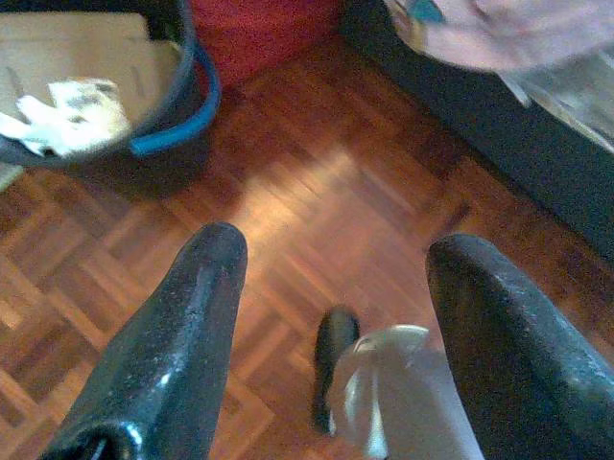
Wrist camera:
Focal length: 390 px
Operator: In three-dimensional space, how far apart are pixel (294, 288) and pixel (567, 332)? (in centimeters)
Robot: 63.2
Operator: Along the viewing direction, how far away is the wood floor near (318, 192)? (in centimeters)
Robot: 71.5
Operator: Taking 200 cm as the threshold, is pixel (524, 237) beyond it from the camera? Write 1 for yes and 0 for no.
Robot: 0
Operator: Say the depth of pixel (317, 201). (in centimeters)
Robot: 71.2
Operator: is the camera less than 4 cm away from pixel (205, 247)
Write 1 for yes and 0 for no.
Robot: 0
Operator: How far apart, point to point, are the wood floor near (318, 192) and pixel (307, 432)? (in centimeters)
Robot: 41.4
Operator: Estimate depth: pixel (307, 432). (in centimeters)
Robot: 64.1
